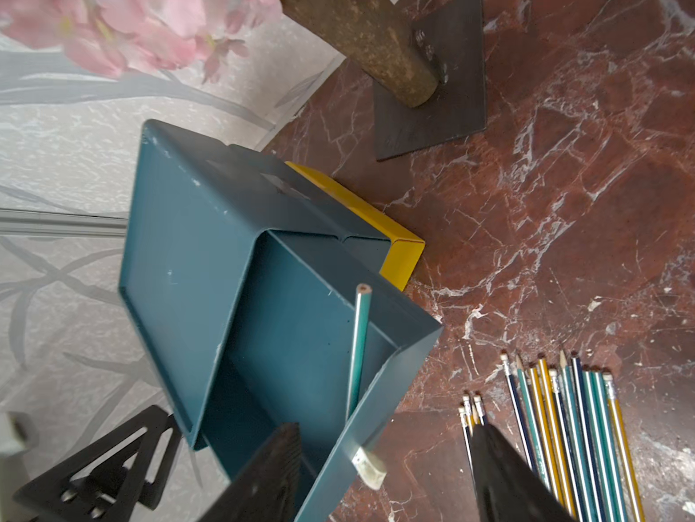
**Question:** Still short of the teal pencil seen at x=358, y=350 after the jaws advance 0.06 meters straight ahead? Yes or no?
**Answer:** No.

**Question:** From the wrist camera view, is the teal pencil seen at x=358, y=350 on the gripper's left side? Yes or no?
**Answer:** Yes.

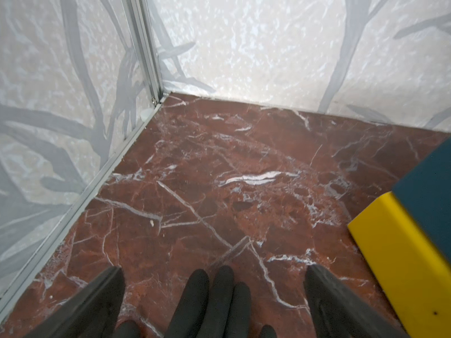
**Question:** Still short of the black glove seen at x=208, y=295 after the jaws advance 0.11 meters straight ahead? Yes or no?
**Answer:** No.

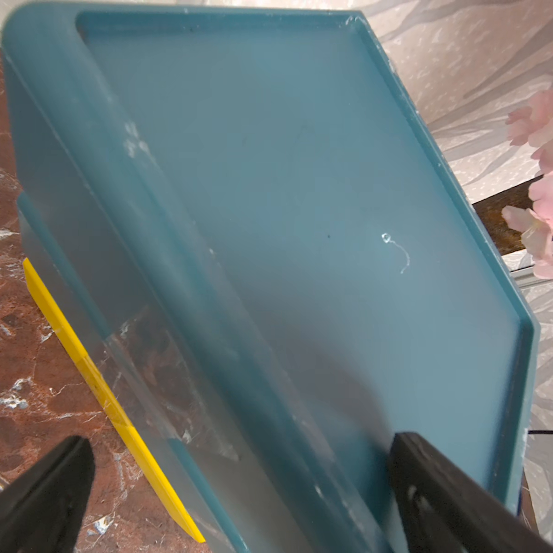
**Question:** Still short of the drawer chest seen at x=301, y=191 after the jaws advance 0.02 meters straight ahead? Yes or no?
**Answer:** Yes.

